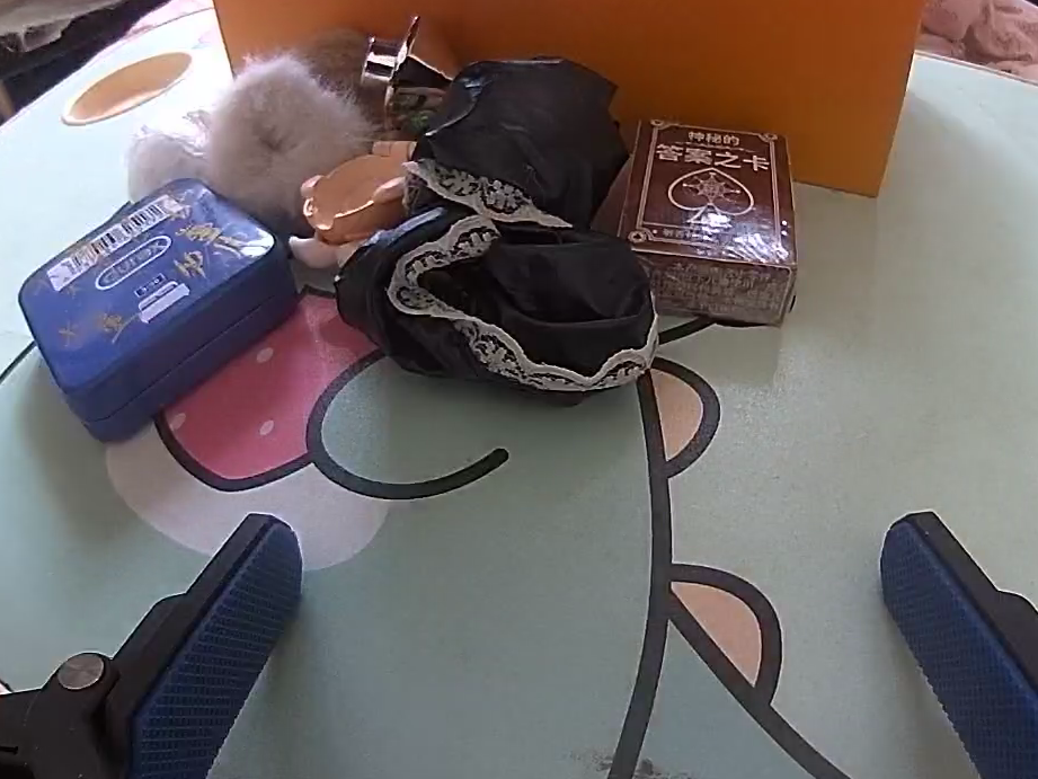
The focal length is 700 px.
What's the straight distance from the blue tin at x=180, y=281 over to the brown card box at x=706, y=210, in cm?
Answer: 12.9 centimetres
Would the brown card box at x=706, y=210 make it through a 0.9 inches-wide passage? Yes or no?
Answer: No
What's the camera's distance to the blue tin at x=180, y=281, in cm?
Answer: 14.7 centimetres
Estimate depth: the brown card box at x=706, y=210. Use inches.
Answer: 6.6 inches
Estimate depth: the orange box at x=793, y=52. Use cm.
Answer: 18.1 centimetres
